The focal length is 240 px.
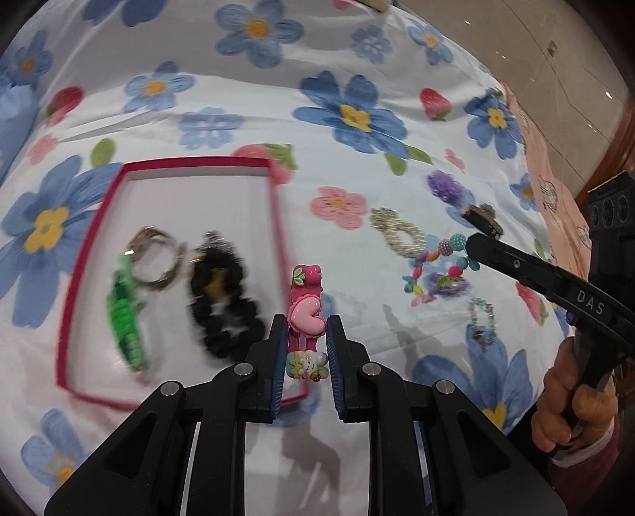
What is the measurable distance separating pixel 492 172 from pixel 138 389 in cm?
89.1

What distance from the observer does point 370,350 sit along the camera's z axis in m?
0.20

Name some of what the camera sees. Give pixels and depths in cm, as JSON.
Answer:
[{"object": "tray", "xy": [274, 222], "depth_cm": 26.8}, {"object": "black scrunchie", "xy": [222, 302], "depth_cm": 18.2}]

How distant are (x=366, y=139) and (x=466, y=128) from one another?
15.91 inches

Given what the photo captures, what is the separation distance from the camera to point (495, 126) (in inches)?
20.20

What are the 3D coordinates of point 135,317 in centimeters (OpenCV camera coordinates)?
(-13.6, 4.5, 15.7)

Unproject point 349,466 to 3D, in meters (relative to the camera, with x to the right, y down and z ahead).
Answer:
(0.032, 0.155, 0.134)

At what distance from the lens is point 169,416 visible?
0.05 metres

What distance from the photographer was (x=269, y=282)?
0.23 meters

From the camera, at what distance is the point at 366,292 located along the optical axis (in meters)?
0.24

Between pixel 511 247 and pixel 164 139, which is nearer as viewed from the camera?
pixel 511 247

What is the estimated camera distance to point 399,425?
0.05 meters

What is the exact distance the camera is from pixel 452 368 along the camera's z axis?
197 millimetres

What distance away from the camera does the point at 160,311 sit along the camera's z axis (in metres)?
0.19

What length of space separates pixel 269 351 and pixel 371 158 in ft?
1.30

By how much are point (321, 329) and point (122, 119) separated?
1.552 feet

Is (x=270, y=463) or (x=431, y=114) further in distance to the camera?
(x=431, y=114)

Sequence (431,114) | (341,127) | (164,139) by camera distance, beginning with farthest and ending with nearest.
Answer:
(431,114) > (341,127) > (164,139)
